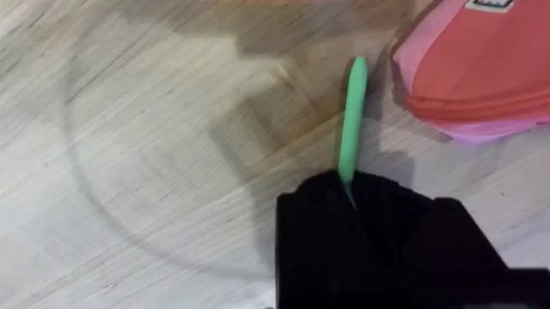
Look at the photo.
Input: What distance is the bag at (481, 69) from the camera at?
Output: The depth is 13.5 cm.
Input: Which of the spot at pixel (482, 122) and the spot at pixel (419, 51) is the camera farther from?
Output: The spot at pixel (419, 51), I'd say.
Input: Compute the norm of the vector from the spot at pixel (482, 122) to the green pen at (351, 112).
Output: It's about 6.9 cm.
